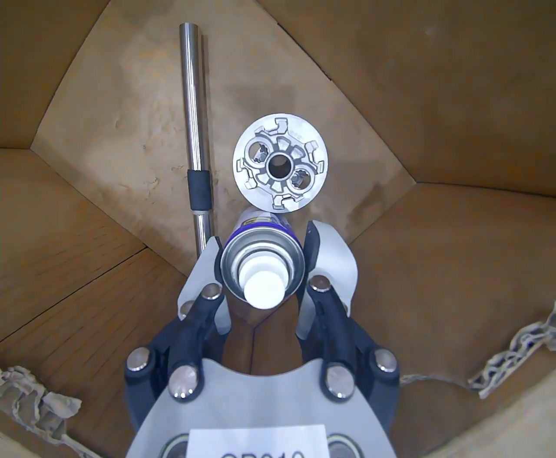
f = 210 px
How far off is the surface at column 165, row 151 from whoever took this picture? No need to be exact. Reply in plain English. Approximately 18 centimeters.
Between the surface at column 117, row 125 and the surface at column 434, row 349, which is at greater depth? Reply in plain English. The surface at column 117, row 125 is the more distant one.
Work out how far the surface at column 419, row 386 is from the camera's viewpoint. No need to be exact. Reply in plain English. That's 9 centimeters.
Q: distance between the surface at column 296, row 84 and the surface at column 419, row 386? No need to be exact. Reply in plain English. My estimate is 21 centimeters.
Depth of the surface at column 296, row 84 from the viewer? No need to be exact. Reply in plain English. Looks like 16 centimeters.
